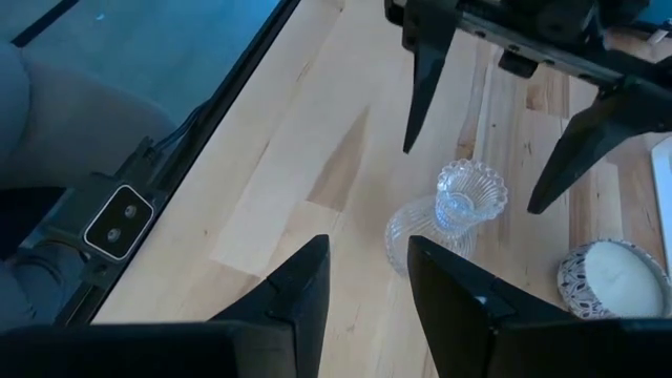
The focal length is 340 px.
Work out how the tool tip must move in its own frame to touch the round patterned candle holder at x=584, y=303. Right by 6.0 inches; down by 3.8 inches; forward by 3.6 inches.
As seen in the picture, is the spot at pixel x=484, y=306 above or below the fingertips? Below.
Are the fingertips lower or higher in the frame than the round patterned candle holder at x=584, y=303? Higher.
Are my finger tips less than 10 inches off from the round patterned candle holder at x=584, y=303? Yep.
